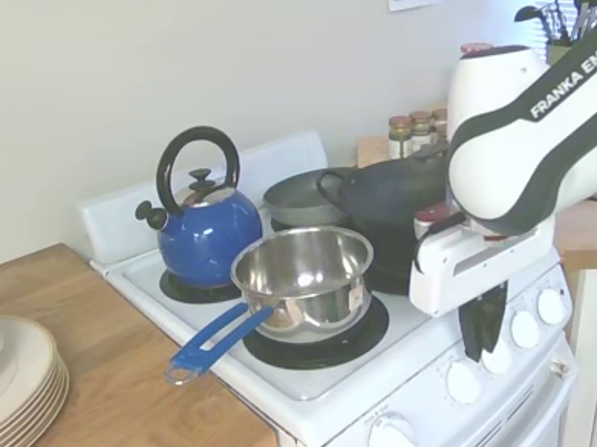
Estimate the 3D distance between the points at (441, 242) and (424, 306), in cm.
6.8
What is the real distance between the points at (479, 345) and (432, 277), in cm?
14.2
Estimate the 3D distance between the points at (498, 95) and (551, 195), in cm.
14.0
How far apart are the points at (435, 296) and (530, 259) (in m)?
0.152
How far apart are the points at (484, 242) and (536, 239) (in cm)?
9.4
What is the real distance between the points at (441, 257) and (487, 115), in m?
0.171
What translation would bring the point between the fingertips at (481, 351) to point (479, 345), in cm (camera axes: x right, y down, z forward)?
-0.8, -1.4, -2.5
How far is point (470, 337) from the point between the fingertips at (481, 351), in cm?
3.5
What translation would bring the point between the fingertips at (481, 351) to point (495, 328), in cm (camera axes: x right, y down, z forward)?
1.2, -3.0, -1.5
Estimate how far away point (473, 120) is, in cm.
47.6
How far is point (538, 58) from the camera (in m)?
0.548
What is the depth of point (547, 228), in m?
0.677
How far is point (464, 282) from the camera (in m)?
0.611
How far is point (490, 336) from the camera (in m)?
0.691
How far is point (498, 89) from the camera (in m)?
0.547
